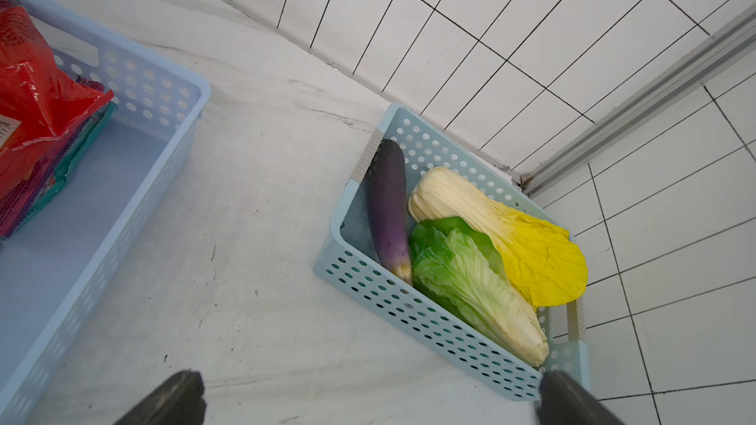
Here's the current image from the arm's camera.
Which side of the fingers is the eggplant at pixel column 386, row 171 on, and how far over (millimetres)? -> That's 15 millimetres right.
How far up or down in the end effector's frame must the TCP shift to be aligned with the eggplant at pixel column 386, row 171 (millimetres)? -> It's 72 millimetres down.
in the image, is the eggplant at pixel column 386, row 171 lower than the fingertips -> No.
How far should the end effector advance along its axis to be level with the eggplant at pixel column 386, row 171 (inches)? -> 12.2 inches more.
